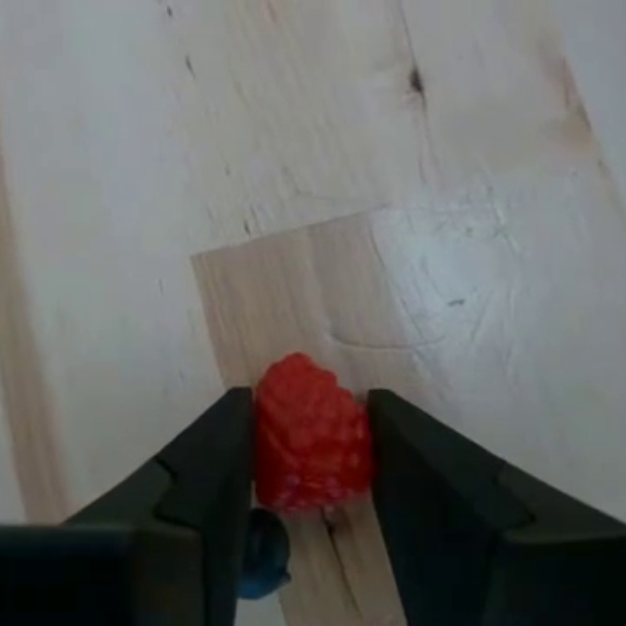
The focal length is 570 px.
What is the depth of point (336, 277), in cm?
11.5
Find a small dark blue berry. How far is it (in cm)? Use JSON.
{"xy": [261, 555], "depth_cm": 10.3}
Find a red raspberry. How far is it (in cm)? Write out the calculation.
Position in the image: (308, 433)
Opposite edges: (313, 360), (313, 508)
Size in the image = 508 − 360 = 148 px
Real size ≈ 2.6 cm
Depth = focal length × real size / size in the image = 570 × 2.6 / 148 = 10.0 cm
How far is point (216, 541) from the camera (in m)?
0.066
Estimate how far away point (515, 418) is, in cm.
11.2
